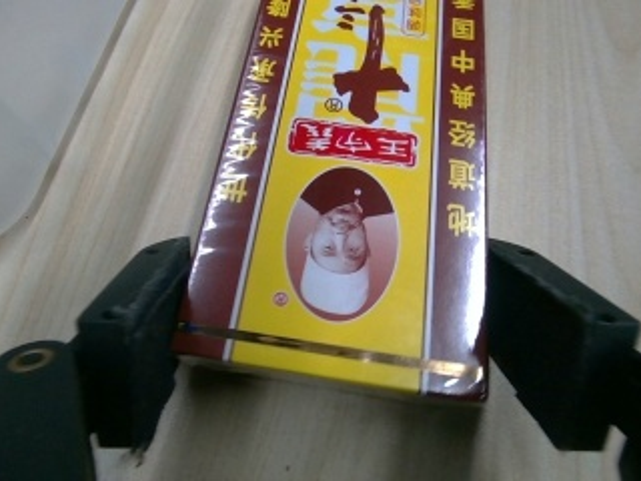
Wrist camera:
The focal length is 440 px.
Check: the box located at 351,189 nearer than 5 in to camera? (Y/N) Y
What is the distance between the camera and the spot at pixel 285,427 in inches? 3.8 in
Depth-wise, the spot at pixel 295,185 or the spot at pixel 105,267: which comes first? The spot at pixel 295,185
